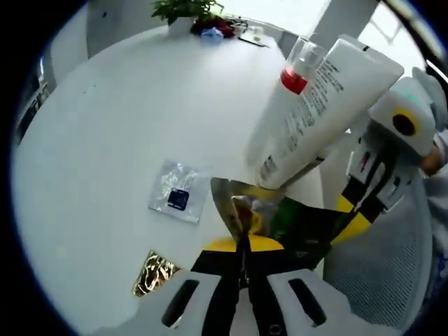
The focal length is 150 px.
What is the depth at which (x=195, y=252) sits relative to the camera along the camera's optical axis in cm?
13.5

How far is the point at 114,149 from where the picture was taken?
0.523 ft

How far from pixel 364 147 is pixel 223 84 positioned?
0.29 metres

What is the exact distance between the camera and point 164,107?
21.6 cm

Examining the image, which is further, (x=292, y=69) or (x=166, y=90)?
(x=166, y=90)

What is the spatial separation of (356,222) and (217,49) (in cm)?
64.6

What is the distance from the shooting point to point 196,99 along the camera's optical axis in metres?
0.24

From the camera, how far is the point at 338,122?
6.4 centimetres

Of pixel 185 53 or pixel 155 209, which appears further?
pixel 185 53

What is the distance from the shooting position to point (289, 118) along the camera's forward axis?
0.10m

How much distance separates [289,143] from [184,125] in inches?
6.60

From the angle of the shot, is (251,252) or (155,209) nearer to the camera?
(251,252)

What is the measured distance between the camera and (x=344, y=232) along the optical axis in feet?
0.36

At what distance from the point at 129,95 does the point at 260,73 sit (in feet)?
1.16

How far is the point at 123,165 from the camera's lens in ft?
0.51

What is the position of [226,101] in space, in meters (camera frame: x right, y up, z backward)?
(-0.023, 0.134, -0.257)

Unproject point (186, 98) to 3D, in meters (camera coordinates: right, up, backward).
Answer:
(-0.095, 0.138, -0.238)

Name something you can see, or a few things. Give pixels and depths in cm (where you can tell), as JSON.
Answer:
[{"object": "blue square", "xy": [179, 200], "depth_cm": 15.6}, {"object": "tall white tube", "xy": [322, 119], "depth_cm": 7.0}, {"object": "potted plant", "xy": [185, 10]}, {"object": "gold foil sachet", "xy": [154, 273], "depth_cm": 11.1}, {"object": "white table", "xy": [112, 119]}, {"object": "red collar", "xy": [210, 25]}]
